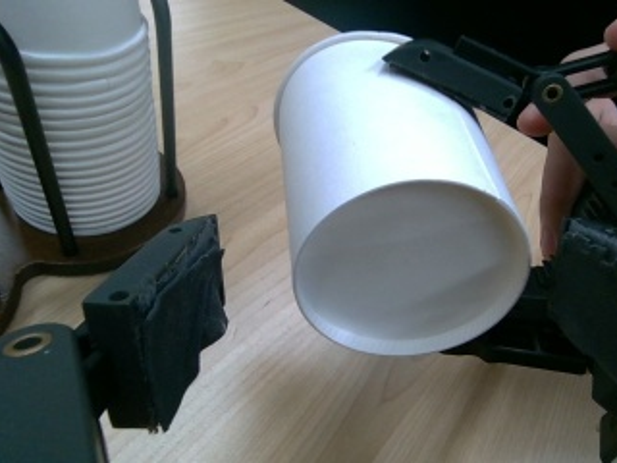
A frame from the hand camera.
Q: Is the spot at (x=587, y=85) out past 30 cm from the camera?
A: No
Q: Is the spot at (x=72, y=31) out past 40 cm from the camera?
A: No
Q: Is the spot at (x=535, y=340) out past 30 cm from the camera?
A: No
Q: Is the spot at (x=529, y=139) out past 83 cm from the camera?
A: No
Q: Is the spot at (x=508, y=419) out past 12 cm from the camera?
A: Yes
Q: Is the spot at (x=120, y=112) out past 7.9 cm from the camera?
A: Yes
